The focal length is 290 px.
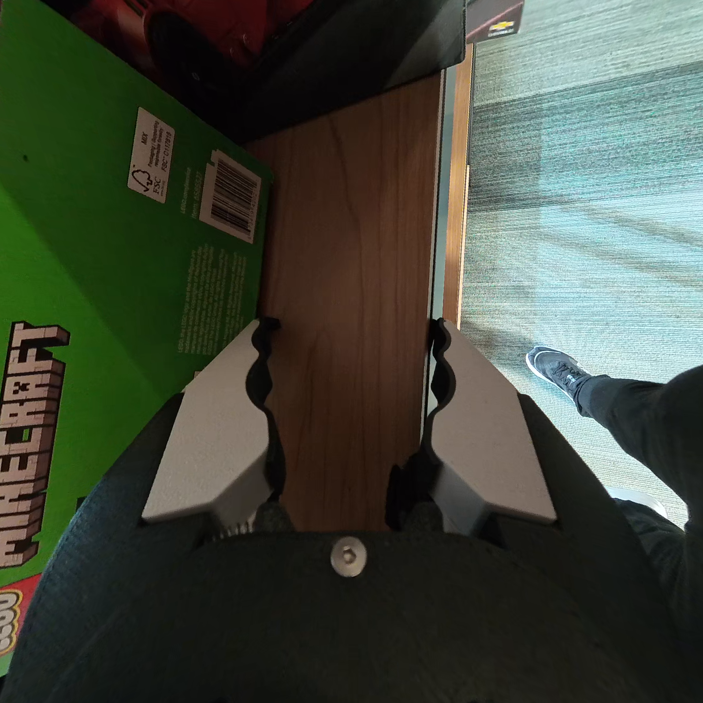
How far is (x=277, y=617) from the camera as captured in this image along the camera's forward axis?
0.043 meters

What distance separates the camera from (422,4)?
0.102 metres

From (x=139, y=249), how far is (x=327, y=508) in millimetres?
127

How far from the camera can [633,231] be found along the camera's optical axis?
1045 mm

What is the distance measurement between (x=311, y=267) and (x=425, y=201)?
59 millimetres

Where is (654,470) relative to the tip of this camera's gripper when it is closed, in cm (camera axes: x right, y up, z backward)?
(43.5, -18.6, -27.1)

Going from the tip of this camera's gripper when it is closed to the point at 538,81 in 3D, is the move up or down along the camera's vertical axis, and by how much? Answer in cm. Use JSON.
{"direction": "up", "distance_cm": 105.9}

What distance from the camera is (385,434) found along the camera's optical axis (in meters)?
0.126

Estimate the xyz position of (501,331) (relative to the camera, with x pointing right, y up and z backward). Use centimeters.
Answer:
(60.0, 8.0, -117.6)

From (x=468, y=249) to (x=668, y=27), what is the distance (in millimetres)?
968

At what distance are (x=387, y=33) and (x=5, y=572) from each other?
211 millimetres

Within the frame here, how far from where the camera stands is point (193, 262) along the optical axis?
117 millimetres

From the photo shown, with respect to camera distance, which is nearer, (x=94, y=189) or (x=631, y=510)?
(x=94, y=189)

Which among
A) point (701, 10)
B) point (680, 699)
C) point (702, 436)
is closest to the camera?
point (680, 699)

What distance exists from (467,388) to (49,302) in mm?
124

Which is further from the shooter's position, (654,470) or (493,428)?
(654,470)

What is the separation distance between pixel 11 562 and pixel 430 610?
114 millimetres

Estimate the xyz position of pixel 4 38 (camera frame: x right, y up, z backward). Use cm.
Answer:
(-8.7, 7.8, -7.4)

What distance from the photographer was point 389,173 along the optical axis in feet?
0.434

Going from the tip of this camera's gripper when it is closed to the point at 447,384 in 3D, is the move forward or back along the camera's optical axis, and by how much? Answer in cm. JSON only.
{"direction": "back", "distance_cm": 5.6}

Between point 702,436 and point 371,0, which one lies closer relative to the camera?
point 371,0

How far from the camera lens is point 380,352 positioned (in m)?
0.129

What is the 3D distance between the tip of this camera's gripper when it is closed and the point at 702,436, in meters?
0.459

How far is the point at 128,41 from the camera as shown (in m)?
0.106

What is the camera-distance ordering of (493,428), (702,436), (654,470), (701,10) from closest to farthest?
1. (493,428)
2. (702,436)
3. (654,470)
4. (701,10)

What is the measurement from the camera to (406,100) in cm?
13.1

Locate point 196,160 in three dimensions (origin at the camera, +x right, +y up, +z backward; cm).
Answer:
(-6.0, 7.5, -11.5)
